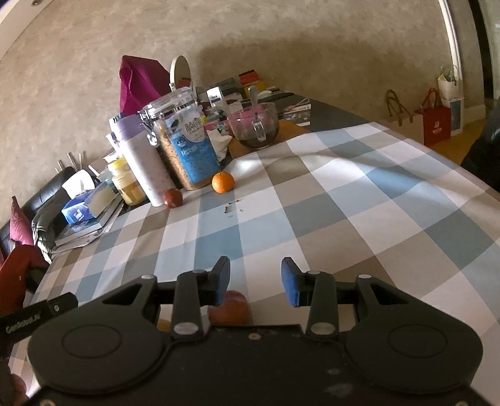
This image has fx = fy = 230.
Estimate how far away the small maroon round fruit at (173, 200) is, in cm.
40.2
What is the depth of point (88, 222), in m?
0.489
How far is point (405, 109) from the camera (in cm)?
148.7
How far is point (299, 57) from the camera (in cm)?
128.5
